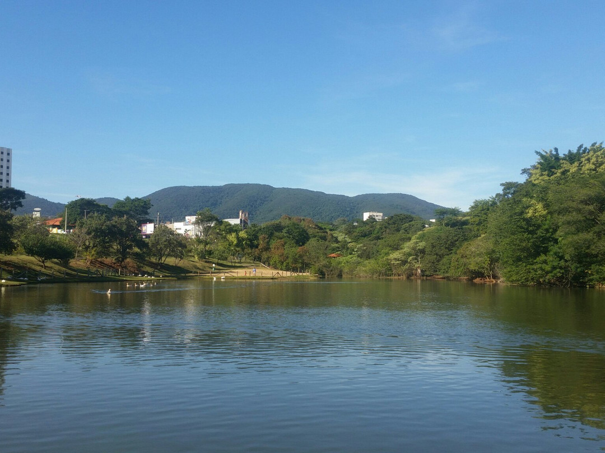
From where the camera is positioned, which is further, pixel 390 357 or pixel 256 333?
pixel 256 333

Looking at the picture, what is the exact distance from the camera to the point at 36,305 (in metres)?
36.7

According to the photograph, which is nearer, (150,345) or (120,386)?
(120,386)

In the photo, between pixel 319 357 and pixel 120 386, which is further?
pixel 319 357

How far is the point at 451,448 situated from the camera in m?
10.0

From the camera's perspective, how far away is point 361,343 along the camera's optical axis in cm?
2230

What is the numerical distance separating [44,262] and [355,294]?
157ft

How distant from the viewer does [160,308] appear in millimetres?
37906

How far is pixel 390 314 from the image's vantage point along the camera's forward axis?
34844 mm

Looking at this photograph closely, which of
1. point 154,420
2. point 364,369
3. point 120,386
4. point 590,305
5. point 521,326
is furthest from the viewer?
point 590,305

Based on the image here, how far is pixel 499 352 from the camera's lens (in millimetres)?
20391

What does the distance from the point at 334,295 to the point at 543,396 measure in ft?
135

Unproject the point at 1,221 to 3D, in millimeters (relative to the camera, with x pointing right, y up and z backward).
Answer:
(-36229, 573, -62031)

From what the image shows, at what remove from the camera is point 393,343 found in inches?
883

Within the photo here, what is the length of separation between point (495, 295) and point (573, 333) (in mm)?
30584

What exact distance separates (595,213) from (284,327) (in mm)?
47422

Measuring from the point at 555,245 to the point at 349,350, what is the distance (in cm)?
5935

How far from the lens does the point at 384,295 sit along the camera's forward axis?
55.1 m

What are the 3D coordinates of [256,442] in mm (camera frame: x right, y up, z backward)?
(-904, -4274, -10203)

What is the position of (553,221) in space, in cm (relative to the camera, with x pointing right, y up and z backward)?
(3360, 64, -6894)

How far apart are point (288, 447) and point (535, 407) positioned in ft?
22.3

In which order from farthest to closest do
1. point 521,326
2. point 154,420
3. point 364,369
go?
point 521,326, point 364,369, point 154,420

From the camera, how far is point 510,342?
22.7 meters
